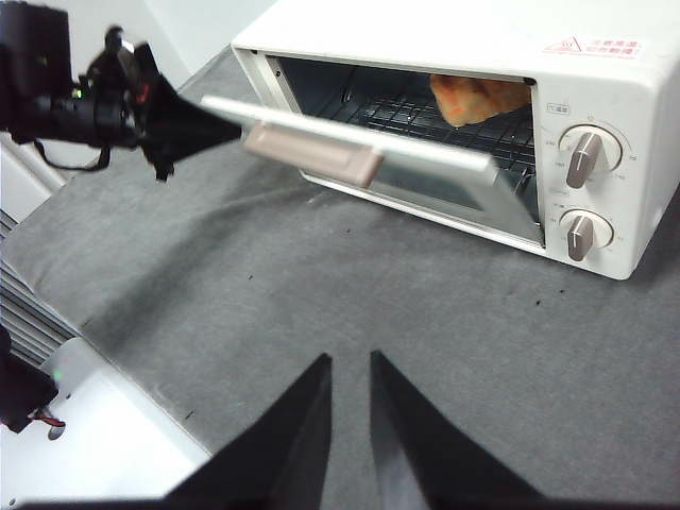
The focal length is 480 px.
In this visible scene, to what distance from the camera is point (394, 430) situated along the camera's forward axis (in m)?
0.085

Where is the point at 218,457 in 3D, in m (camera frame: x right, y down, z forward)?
(-0.021, 0.032, 0.076)

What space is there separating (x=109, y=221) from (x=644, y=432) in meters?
0.683

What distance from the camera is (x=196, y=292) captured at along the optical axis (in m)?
0.549

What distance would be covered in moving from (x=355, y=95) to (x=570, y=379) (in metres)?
0.378

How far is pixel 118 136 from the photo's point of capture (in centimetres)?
43.2

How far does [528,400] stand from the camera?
362 millimetres

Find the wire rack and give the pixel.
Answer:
[425,112]

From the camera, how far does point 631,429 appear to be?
32.9 cm

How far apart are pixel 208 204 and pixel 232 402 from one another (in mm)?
299

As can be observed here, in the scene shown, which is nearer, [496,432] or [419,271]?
[496,432]

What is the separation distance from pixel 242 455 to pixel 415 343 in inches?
14.02

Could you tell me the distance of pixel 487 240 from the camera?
0.464 meters

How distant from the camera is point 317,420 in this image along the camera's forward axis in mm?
92

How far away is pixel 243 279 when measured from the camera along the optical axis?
537mm

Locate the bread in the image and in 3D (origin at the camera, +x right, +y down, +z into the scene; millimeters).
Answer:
(477, 98), at (98, -118, 365)

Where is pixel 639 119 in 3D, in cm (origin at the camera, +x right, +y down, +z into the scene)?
(15.7, -7.3, 26.1)

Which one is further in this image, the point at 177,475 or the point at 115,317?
the point at 115,317
